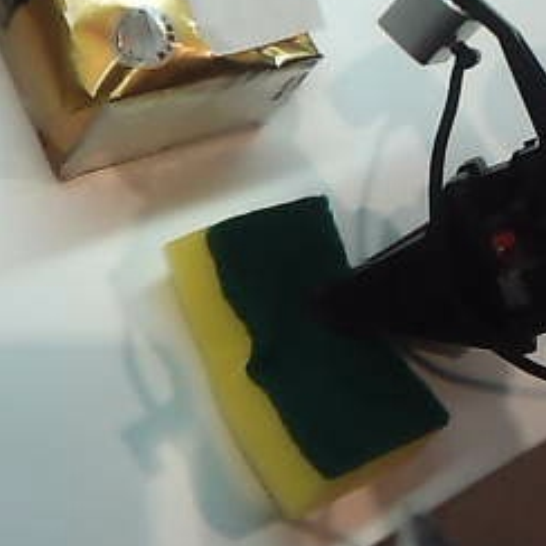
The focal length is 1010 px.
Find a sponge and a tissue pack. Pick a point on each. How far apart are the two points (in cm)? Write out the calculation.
Sponge: pixel (321, 406), depth ~ 35.0 cm
Tissue pack: pixel (117, 74), depth ~ 34.5 cm
Offset in the image plane ~ 13.3 cm
Depth offset = 35.0 - 34.5 = 0.5 cm
Straight-line distance = sqrt(offset in the image plane**2 + depth offset**2) = sqrt(13.3**2 + 0.5**2) = 13.3 cm
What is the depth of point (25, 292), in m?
0.358
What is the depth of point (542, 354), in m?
0.433
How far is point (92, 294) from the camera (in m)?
0.367
